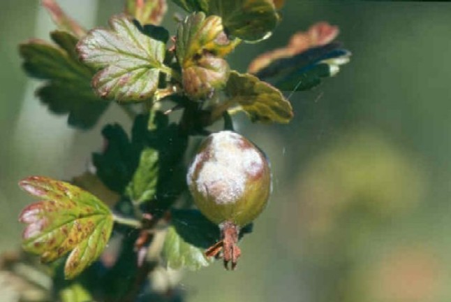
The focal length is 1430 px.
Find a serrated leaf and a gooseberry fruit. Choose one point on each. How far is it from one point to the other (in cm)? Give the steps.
Serrated leaf: pixel (65, 224), depth ≈ 26.1 cm
Gooseberry fruit: pixel (230, 187), depth ≈ 25.9 cm
Offset across the image ≈ 3.1 cm
Depth offset = 26.1 - 25.9 = 0.2 cm
Distance = sqrt(offset across the image^2 + depth offset^2) = sqrt(3.1^2 + 0.2^2) = 3.1 cm
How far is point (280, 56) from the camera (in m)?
0.30
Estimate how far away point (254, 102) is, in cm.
26.5
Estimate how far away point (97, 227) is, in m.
0.27
